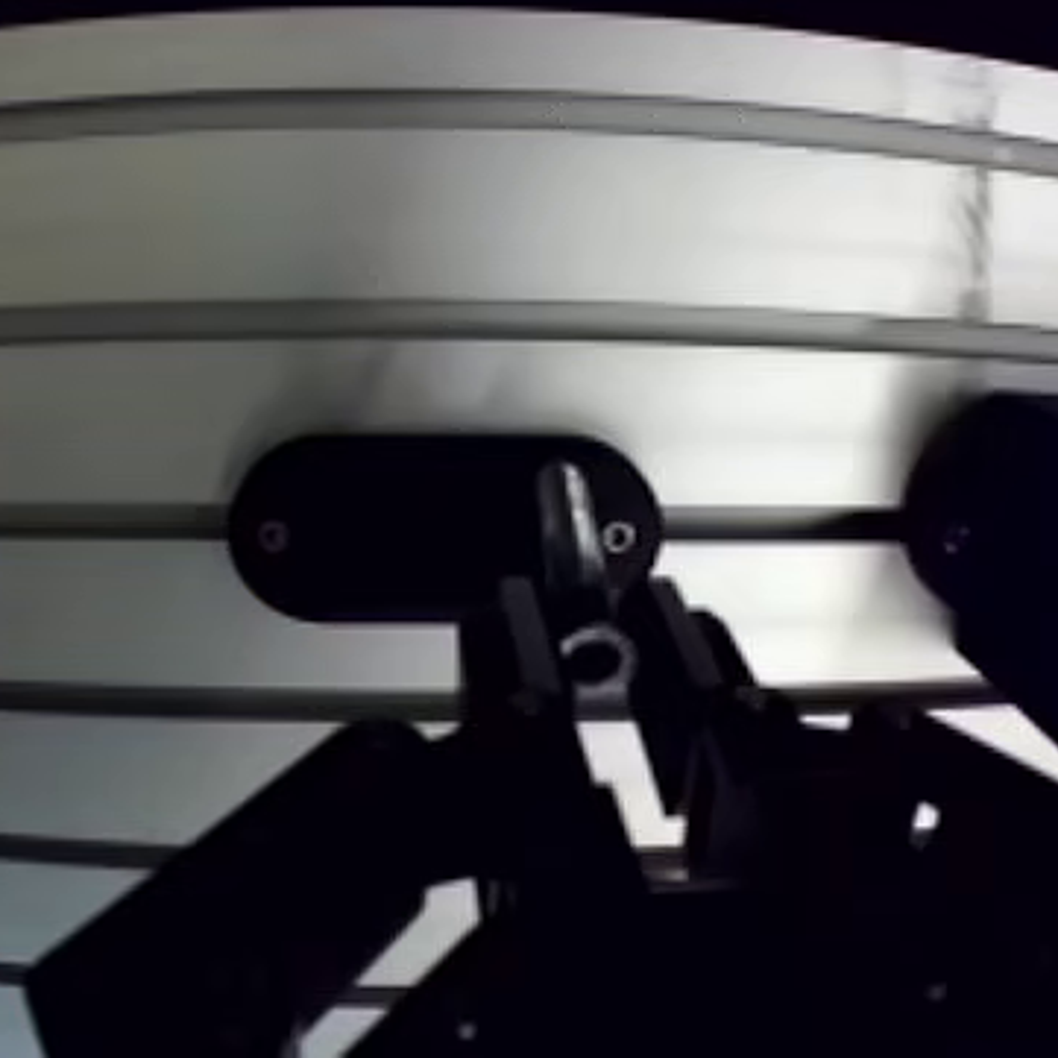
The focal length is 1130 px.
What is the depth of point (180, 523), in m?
0.282
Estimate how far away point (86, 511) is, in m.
0.283
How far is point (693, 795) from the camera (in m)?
0.142
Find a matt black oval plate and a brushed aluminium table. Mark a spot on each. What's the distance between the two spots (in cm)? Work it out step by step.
Matt black oval plate: pixel (385, 520), depth ≈ 25.8 cm
Brushed aluminium table: pixel (33, 218), depth ≈ 25.5 cm
Offset in the image plane ≈ 11.2 cm
Depth offset = 25.8 - 25.5 = 0.3 cm
Straight-line distance = √(offset in the image plane² + depth offset²) = √(11.2² + 0.3²) = 11.2 cm
